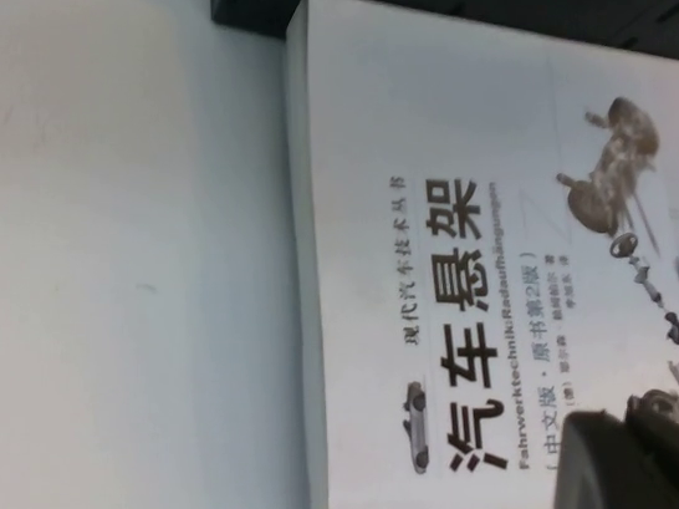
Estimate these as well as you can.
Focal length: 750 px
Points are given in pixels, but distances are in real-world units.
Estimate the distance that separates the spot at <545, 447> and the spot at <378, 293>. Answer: 7.2 centimetres
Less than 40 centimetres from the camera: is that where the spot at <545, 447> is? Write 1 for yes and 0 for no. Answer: 1
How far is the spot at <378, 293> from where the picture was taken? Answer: 22.6 centimetres
